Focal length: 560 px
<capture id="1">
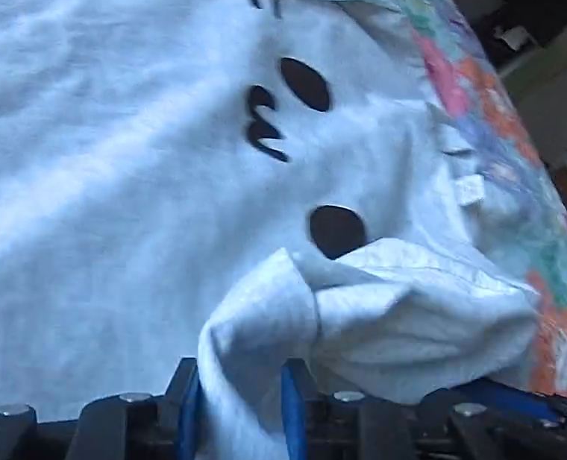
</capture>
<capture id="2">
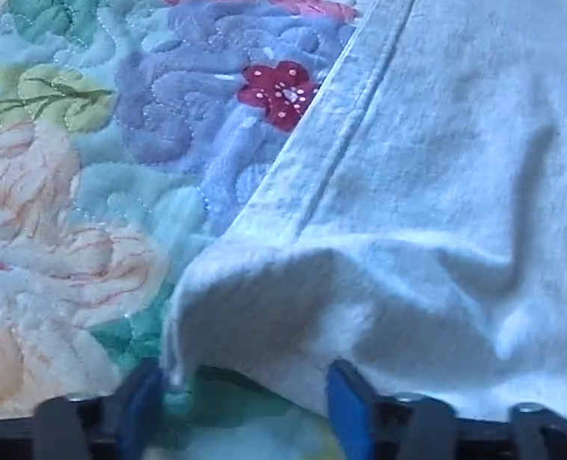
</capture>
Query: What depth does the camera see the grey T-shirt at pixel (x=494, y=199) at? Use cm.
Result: 26.2 cm
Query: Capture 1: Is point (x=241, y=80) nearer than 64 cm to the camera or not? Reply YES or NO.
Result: YES
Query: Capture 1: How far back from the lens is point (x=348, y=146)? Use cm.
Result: 34.3 cm
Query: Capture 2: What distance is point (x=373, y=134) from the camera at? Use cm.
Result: 26.3 cm
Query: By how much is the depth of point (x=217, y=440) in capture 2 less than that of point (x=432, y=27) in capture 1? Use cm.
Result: 47.5 cm
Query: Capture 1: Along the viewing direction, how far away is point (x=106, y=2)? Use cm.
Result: 26.6 cm
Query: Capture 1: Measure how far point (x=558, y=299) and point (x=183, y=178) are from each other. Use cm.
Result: 42.7 cm
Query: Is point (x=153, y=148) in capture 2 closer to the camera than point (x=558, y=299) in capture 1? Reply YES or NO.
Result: YES
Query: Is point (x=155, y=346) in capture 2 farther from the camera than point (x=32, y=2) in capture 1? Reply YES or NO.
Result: NO
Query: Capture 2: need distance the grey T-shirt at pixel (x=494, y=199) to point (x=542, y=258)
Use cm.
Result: 3.9 cm
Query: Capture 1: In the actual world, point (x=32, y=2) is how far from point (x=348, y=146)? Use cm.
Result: 20.3 cm
